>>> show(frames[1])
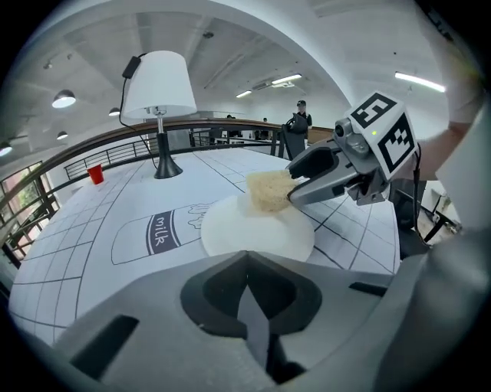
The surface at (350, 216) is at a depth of 18.7 cm.
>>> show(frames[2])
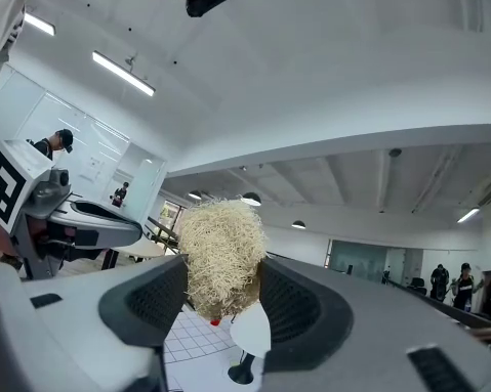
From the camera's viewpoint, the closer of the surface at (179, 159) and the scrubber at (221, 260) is the scrubber at (221, 260).
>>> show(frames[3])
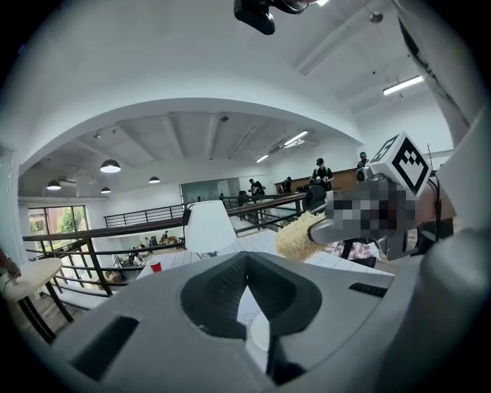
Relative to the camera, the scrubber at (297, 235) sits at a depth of 14.2 cm.
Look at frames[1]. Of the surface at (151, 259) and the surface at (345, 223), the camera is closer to the surface at (151, 259).
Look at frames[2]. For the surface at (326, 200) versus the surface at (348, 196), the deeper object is the surface at (326, 200).
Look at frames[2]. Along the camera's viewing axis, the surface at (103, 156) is 235.2 cm out.
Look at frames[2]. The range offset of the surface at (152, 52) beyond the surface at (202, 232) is 178.1 cm.
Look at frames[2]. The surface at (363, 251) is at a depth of 515.3 cm.
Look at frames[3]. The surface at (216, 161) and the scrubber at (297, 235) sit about 683.4 cm from each other.
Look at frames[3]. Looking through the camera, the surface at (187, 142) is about 442.2 cm away.
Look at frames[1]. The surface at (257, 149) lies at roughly 207.4 cm from the camera.
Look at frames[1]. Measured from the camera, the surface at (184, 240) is 13.7 cm away.
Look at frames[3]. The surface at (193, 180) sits 604.2 cm from the camera.
